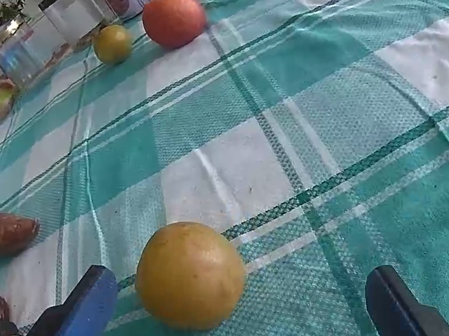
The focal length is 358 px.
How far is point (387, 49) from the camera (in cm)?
22.3
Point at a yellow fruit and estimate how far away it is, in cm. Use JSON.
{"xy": [191, 275], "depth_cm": 13.8}
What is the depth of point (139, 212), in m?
0.229
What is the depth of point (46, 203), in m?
0.293
